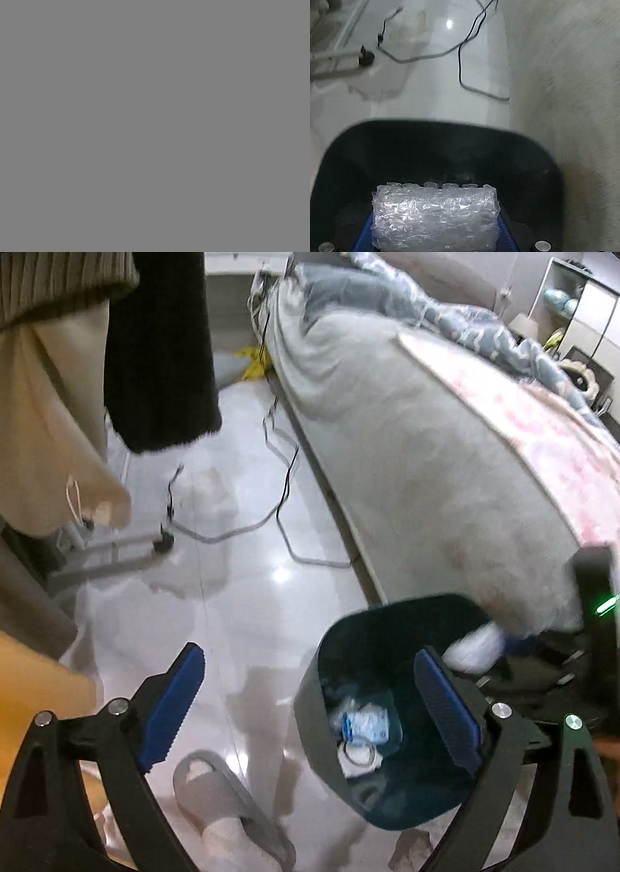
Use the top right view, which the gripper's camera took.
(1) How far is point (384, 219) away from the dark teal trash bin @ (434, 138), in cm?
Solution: 11.2 centimeters
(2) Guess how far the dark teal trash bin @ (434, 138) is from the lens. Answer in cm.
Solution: 19.8 centimeters
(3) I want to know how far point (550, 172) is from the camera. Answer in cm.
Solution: 16.5 centimeters
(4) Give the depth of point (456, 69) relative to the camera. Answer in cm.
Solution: 56.7 centimeters
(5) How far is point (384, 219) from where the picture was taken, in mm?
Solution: 90 millimeters
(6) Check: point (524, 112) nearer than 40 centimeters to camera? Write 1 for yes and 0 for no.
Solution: 1
